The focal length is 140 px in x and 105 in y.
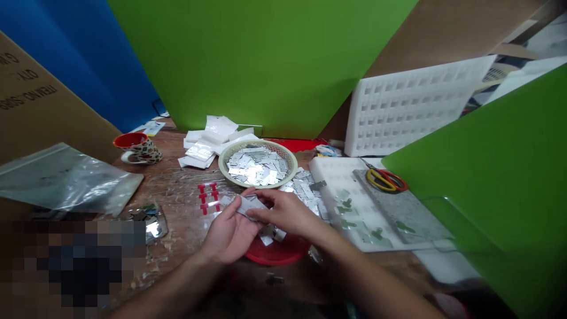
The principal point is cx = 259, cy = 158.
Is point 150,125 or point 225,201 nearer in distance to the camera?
point 225,201

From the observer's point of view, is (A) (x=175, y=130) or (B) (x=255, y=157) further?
(A) (x=175, y=130)

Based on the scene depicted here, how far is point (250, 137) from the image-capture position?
1.822 ft

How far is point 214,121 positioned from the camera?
515mm

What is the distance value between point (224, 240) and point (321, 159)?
1.390 ft

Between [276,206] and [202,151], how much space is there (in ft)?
1.235

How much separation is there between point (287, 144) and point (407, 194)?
1.418 feet

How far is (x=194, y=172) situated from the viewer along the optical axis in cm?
46.3

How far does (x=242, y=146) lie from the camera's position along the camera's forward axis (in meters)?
0.476

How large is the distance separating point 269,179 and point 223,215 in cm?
20.6

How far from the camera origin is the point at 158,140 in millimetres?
557

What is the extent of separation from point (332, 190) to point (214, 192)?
0.347m

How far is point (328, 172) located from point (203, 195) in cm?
39.6

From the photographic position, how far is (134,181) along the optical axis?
0.400 metres

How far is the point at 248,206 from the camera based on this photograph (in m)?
0.271

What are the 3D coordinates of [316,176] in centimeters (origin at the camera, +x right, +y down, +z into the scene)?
(19.2, 8.0, 47.3)

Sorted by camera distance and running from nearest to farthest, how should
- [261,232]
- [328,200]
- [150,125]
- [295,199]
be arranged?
[295,199]
[261,232]
[328,200]
[150,125]

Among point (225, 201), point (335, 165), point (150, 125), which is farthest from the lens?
point (150, 125)

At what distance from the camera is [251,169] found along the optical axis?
0.433 metres

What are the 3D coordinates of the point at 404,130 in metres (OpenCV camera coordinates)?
(0.477, -0.121, 0.461)

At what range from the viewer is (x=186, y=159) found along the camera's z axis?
473 mm

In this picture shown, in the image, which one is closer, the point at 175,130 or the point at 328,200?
the point at 328,200

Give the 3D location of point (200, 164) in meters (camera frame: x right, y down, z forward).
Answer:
(-0.197, 0.027, 0.466)
